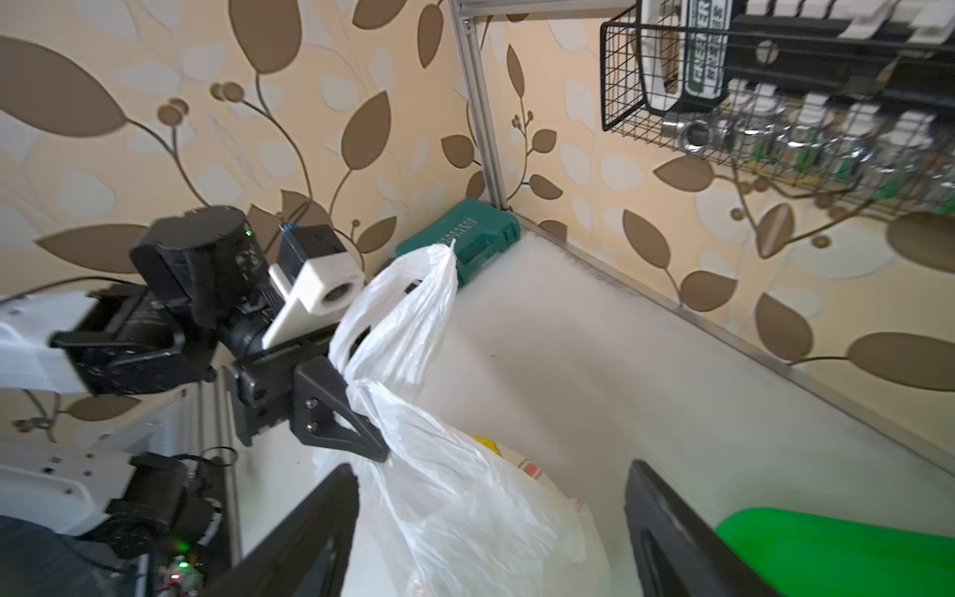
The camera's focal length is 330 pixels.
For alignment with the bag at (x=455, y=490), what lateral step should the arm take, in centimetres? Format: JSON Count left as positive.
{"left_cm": 1.8}
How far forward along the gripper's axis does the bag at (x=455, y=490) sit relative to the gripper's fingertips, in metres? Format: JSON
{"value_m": 0.063}
